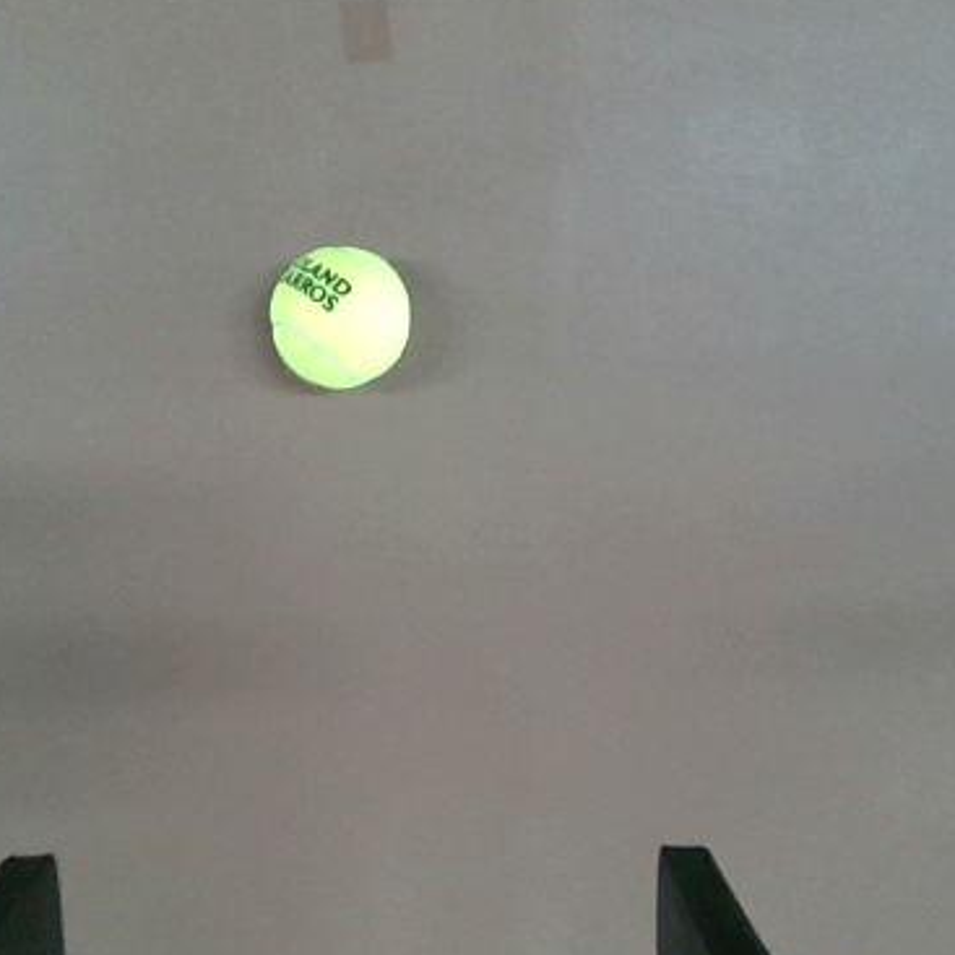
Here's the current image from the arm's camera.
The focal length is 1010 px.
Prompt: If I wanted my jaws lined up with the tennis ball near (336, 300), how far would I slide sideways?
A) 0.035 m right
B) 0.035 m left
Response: B

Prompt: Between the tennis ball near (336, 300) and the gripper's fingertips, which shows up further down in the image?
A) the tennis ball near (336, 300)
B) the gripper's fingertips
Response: B

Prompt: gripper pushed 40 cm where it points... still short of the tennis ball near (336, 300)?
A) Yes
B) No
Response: B

